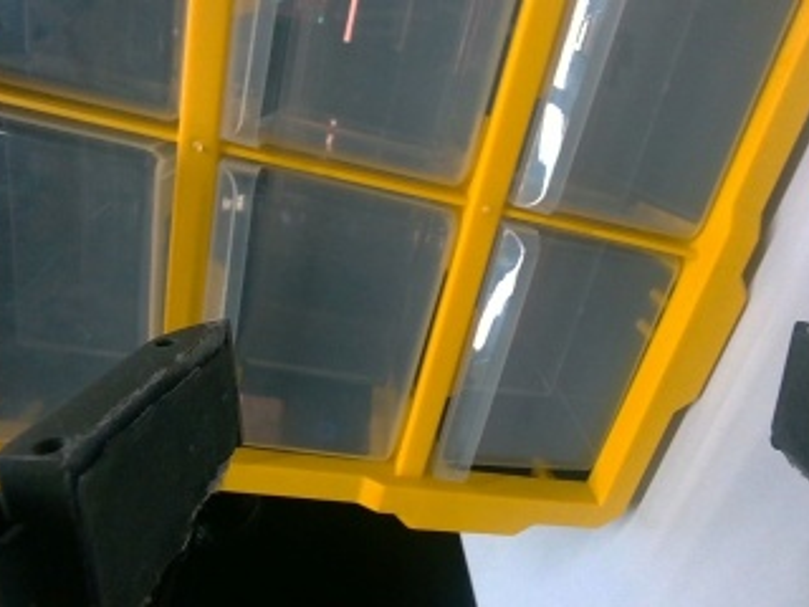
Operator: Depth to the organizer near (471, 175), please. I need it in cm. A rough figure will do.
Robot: 19 cm
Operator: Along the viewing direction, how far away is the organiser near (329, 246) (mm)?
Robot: 196 mm
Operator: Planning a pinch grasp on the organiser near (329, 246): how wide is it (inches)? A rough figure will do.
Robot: 3 in
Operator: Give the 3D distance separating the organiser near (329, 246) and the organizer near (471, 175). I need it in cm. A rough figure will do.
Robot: 6 cm
